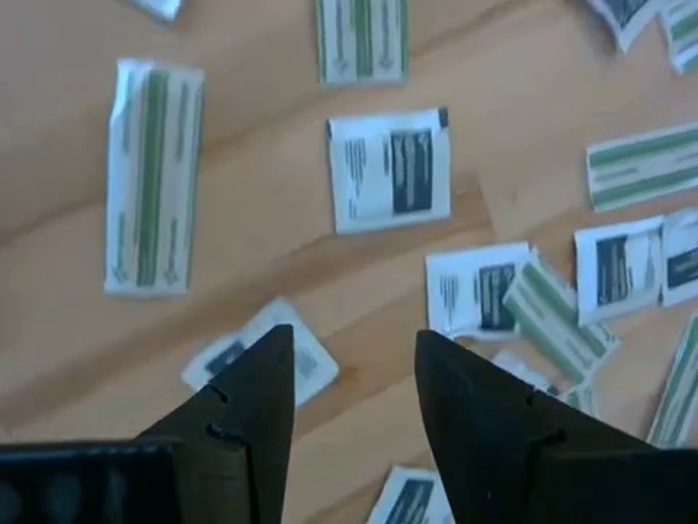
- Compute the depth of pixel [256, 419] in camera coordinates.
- The camera is 0.064 metres from pixel [256, 419].
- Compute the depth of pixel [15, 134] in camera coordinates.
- The camera is 0.163 metres from pixel [15, 134].
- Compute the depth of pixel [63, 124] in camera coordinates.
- The camera is 0.168 metres from pixel [63, 124].
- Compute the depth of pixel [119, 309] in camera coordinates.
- The camera is 0.188 metres from pixel [119, 309].
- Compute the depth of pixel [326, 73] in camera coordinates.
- The camera is 0.193 metres from pixel [326, 73].
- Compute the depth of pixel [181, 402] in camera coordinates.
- The camera is 0.205 metres from pixel [181, 402].
